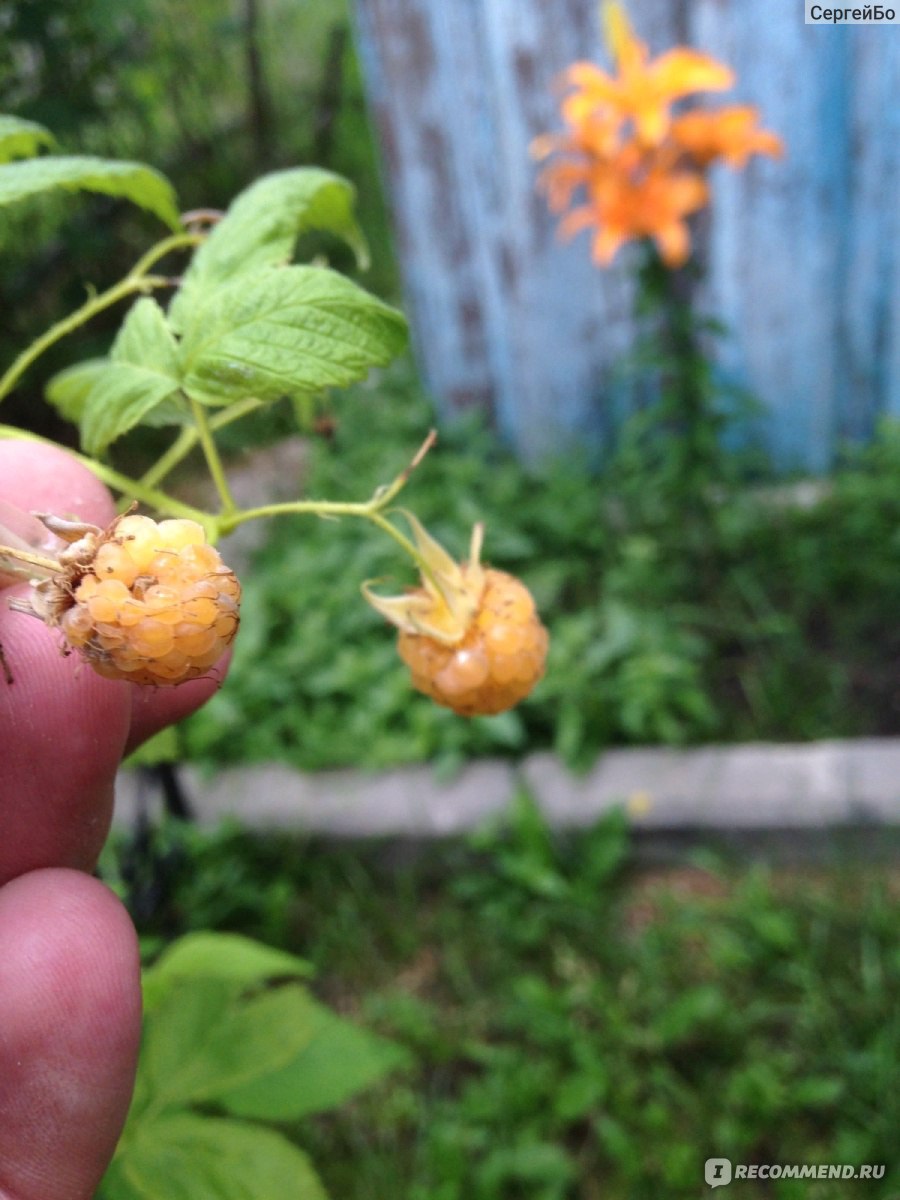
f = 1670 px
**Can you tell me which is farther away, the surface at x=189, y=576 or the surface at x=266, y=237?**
surface at x=266, y=237

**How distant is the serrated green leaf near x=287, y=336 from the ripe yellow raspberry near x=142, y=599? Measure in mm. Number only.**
37

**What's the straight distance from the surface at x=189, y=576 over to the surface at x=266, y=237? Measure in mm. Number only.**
54

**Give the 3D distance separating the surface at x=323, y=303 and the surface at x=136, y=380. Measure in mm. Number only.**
25

